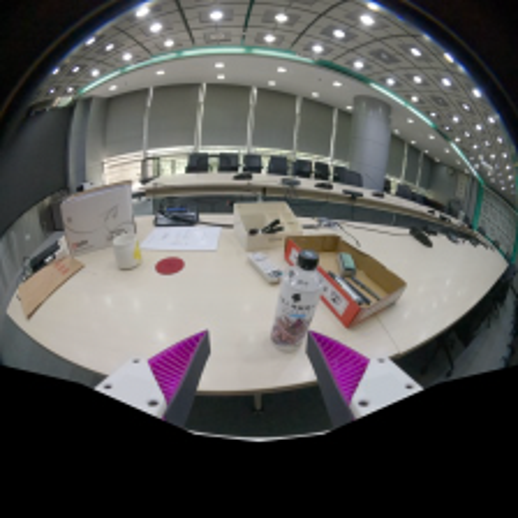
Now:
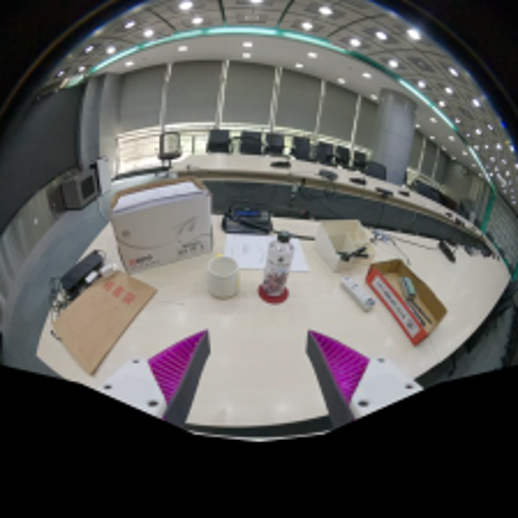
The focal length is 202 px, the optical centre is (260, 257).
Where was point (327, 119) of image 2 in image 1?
[304, 135]
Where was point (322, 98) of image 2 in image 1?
[298, 115]
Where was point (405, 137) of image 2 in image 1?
[382, 143]
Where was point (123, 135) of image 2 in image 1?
[108, 160]
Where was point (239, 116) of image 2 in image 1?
[217, 139]
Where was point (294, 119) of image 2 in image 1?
[271, 138]
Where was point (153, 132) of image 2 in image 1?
[136, 158]
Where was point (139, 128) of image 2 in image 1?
[123, 153]
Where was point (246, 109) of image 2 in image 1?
[223, 132]
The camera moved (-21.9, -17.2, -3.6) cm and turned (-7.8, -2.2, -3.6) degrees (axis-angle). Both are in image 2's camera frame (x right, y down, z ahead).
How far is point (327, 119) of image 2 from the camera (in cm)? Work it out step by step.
Same point in image 1: (304, 135)
Lens distortion: too large to triangulate
Depth by eye: about 475.0 cm
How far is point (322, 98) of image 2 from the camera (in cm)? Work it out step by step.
Same point in image 1: (298, 115)
Lens distortion: too large to triangulate
Depth by eye: about 427.1 cm
